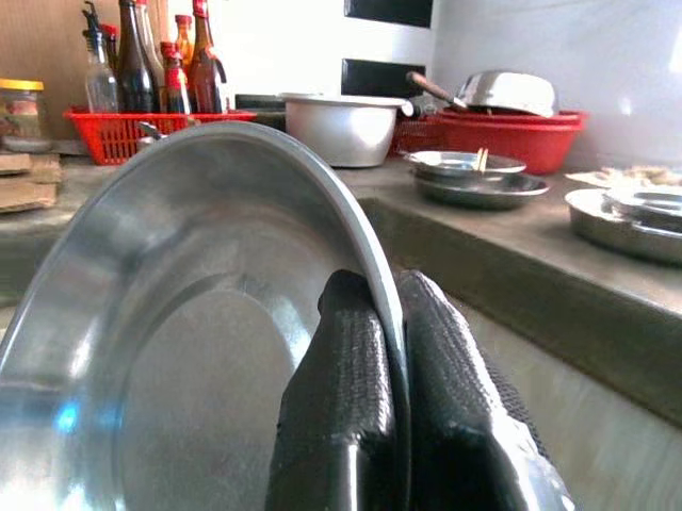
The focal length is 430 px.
The depth of the surface at (239, 282) is 6.0 in.
A straight line from the surface at (586, 487) to the surface at (667, 307) would be 8.1 in long.
Between the surface at (586, 487) and the surface at (195, 238), the one lying at greater depth is the surface at (586, 487).
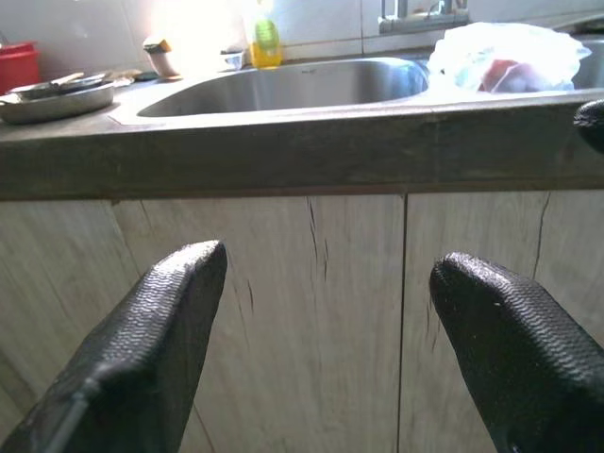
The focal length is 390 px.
The depth of the surface at (29, 132) is 19.4 in.
A straight line from the surface at (150, 71) to the surface at (45, 343) would be 26.1 in long.
Between the surface at (150, 71) and the surface at (495, 182), the one lying at greater depth is the surface at (150, 71).
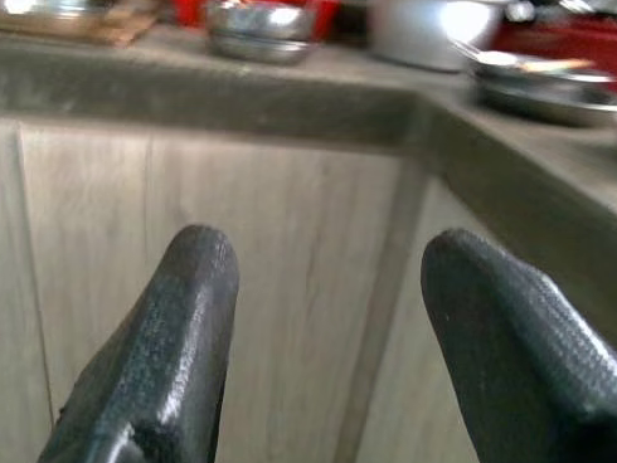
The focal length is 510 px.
The depth of the surface at (22, 428) is 32.9 in.
A straight line from the surface at (198, 9) to the surface at (178, 160) would be 15.1 in long.
Between the surface at (306, 167) and the surface at (142, 13), the one lying at greater depth is the surface at (142, 13).
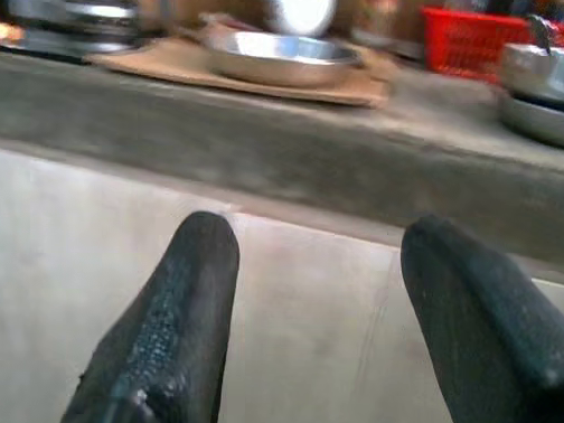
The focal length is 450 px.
The depth of the surface at (241, 168) is 15.3 in.
A straight line from the surface at (251, 201) to the surface at (166, 140) would be 3.7 in long.
Between the surface at (166, 140) and the surface at (186, 312), the one lying at greater depth is the surface at (166, 140).
